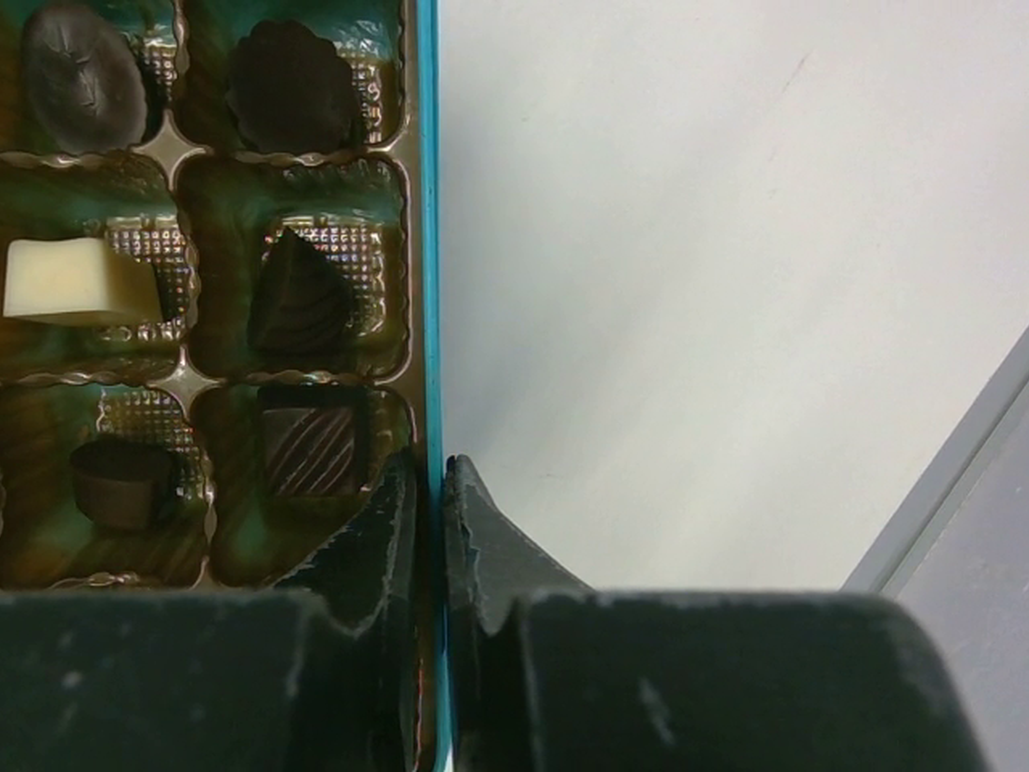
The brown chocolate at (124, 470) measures 24mm across.
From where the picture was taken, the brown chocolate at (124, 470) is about 163mm away.
